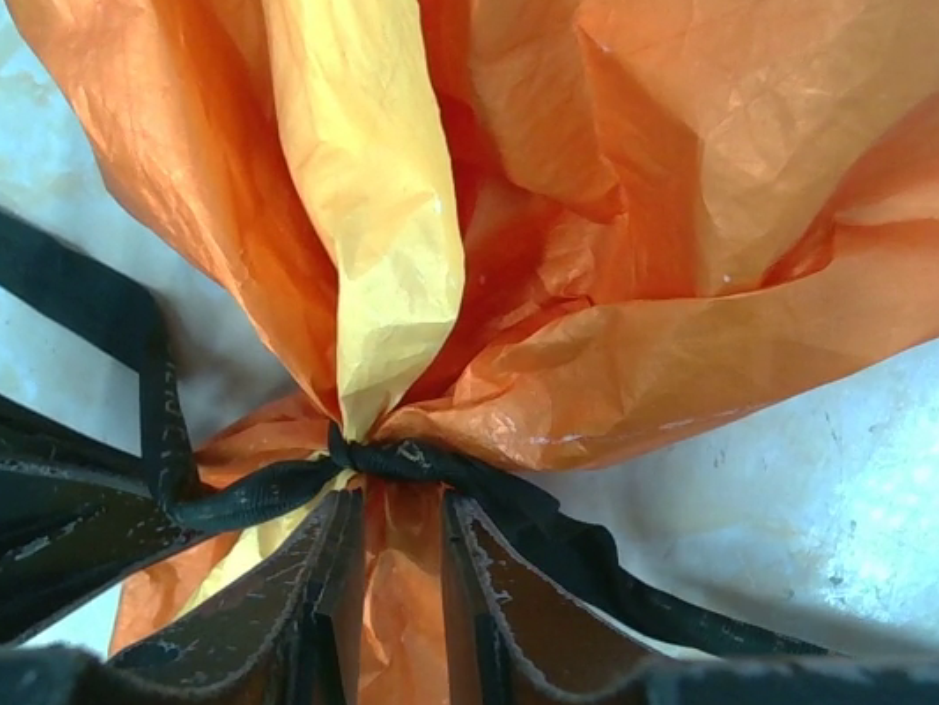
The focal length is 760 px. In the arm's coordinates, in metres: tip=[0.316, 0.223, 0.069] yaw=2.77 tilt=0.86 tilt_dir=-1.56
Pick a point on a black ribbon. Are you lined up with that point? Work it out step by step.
Black ribbon: at (92, 298)
Going straight down, the gripper lands at: (410, 498)
Gap right in the image ≈ -0.127 m
Gap up in the image ≈ 0.043 m
Image right, in the arm's axes = (cos(yaw), sin(yaw)) = (cos(2.77), sin(2.77)) = (-0.932, 0.363)
Image up, in the arm's axes = (-sin(yaw), cos(yaw)) = (-0.363, -0.932)
Move = gap right · image right + gap up · image up = -0.127 · (-0.932, 0.363) + 0.043 · (-0.363, -0.932) = (0.103, -0.086) m
Goal = tip + move = (0.316, 0.223) + (0.103, -0.086) = (0.419, 0.137) m
Distance to move = √(0.103² + (-0.086)²) = 0.134 m
Lined up (within 0.02 m)? 0.134 ≥ 0.02, so no
